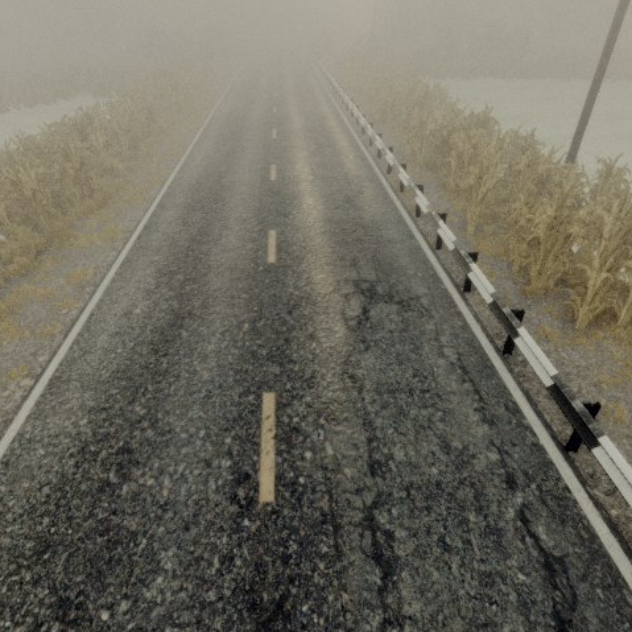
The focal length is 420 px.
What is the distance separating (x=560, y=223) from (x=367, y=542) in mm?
6684

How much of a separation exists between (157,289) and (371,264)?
180 inches

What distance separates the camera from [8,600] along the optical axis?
4.01 meters

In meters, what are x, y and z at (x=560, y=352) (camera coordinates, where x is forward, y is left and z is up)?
(7.07, -4.14, -0.64)

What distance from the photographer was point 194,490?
4877 millimetres

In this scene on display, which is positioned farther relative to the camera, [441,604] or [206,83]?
[206,83]

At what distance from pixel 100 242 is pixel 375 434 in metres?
9.45

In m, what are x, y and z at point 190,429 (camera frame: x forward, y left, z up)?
(5.65, 1.69, -1.55)

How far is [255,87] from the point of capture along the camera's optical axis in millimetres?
32293

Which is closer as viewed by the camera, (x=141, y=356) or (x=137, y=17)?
(x=141, y=356)

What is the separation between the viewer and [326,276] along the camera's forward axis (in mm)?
8951

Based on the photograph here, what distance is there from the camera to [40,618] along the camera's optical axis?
385cm

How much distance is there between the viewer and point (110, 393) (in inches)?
250

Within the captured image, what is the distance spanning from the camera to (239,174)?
14991 millimetres

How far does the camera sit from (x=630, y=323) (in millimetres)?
7550

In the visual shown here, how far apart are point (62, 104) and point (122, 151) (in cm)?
2086

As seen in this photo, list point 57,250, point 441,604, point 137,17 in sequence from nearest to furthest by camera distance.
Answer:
point 441,604
point 57,250
point 137,17

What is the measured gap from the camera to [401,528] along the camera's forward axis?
4398 mm

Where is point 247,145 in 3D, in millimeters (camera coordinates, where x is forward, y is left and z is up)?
(18260, 2854, 7064)

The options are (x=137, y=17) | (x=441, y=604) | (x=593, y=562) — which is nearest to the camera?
(x=441, y=604)

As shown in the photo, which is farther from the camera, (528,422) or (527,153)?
(527,153)
